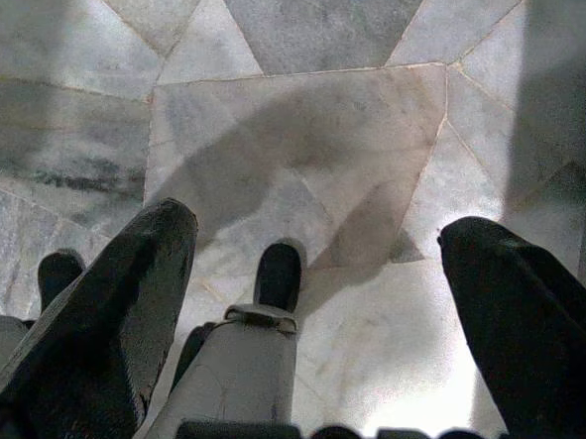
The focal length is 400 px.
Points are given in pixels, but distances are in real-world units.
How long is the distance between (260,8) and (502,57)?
0.39m

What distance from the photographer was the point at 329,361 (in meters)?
0.65

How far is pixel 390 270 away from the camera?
0.64 meters

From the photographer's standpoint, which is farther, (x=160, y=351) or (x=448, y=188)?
(x=448, y=188)

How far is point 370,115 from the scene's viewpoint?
0.64 m

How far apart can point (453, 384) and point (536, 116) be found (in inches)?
17.53

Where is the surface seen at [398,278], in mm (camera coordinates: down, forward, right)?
(93, 640, 165)

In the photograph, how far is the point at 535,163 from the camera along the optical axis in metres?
0.64

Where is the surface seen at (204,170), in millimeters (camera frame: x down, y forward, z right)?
(-78, 641, -142)

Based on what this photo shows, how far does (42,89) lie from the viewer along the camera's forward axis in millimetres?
629

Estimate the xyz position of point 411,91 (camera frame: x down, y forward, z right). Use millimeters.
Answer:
(-203, 636, 188)

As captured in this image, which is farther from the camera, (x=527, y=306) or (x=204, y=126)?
(x=204, y=126)

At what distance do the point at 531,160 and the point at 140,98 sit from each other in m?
0.63

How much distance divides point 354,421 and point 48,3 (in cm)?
83.2

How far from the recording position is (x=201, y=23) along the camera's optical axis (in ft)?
2.08

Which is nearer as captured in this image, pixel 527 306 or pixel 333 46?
pixel 527 306

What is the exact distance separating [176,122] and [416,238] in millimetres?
423

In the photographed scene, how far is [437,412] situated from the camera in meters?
0.65

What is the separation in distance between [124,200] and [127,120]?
129 mm

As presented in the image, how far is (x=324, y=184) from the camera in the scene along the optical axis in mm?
639

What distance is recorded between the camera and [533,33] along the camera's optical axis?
0.64 m
